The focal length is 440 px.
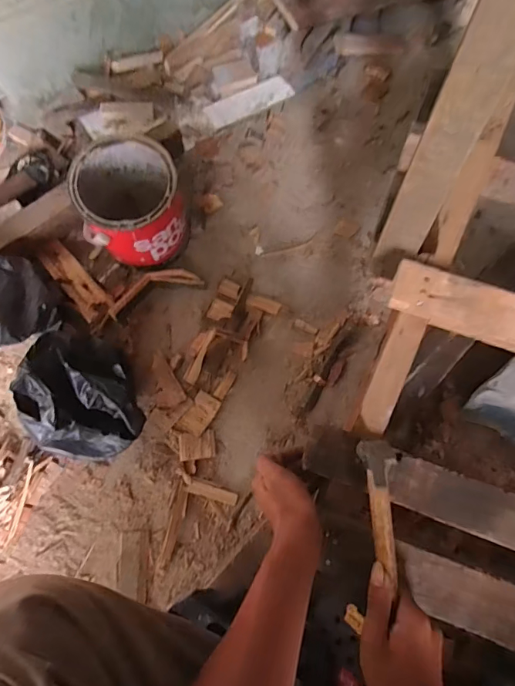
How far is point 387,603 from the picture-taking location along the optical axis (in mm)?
413

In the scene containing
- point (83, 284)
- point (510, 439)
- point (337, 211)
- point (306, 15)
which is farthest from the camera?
point (306, 15)

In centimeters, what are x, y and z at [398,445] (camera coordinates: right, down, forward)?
(20.5, 14.8, 63.4)

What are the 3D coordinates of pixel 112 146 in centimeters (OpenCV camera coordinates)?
(-21.4, -29.1, 64.7)

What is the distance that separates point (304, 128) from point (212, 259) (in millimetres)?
329

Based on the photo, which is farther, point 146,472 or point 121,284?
point 121,284

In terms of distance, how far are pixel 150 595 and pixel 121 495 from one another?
13.8cm

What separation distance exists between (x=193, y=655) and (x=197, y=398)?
36.3 cm

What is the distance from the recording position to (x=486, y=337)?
0.516 m

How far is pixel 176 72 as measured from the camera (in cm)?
87.0

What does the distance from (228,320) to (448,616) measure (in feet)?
1.575

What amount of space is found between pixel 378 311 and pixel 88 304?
469 mm

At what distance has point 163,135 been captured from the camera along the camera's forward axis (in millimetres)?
723

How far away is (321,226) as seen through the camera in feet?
2.549

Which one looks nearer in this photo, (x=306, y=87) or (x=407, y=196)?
(x=407, y=196)

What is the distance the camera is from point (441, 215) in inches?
21.43

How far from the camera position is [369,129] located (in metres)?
0.845

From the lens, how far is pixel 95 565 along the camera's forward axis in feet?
1.976

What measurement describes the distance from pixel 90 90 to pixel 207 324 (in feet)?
1.772

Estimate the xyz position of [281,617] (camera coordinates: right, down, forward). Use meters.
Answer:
(0.020, 0.232, 0.370)

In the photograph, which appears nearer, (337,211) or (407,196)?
(407,196)

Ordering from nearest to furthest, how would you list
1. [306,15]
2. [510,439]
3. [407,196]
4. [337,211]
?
[407,196] → [510,439] → [337,211] → [306,15]

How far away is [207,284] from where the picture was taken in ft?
2.394
